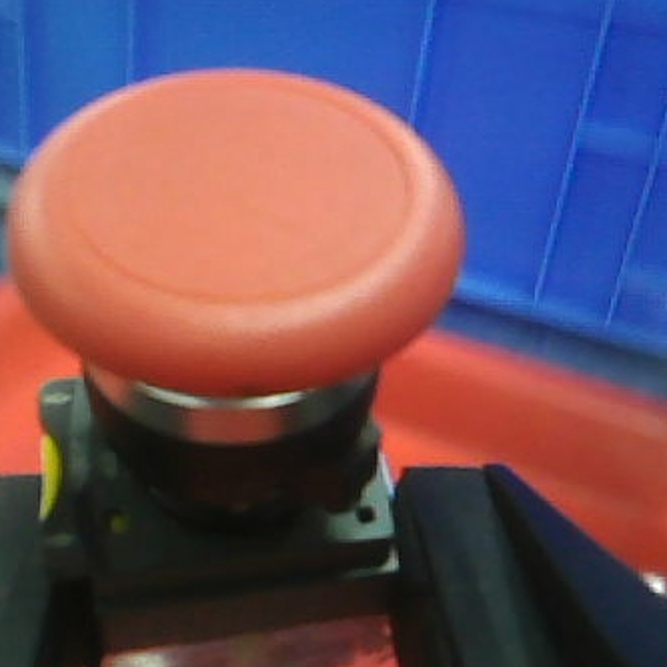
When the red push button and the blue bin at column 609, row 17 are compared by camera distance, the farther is the blue bin.
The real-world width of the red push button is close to 1.5 inches.
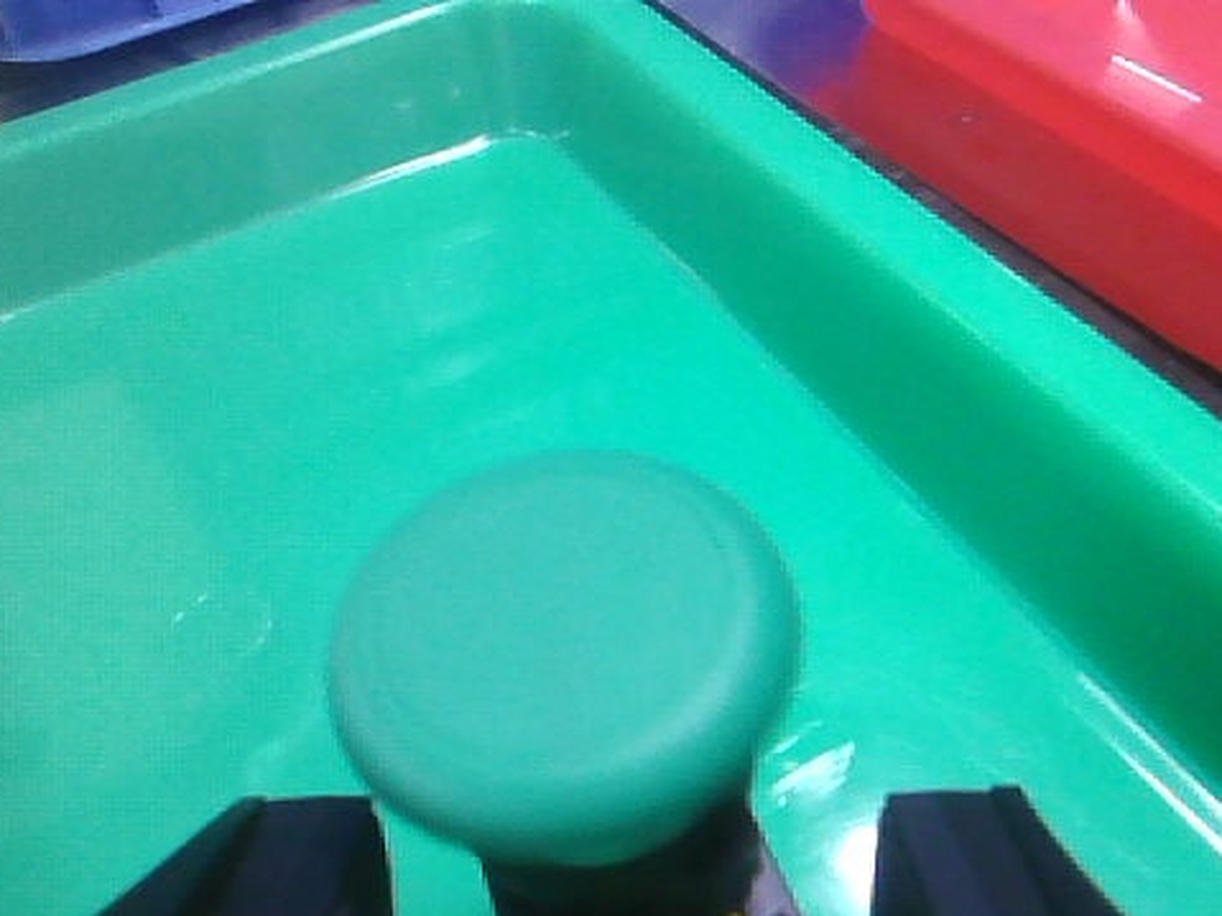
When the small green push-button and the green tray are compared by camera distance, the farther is the green tray.
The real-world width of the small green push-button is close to 1.5 inches.
